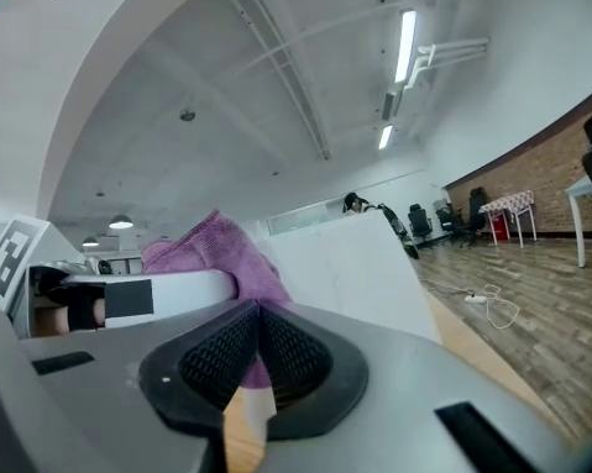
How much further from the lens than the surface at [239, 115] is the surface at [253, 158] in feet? around 6.0 ft
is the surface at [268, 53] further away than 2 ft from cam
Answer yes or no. yes
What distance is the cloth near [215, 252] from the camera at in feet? around 0.4 ft
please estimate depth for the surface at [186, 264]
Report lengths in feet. around 0.4 ft
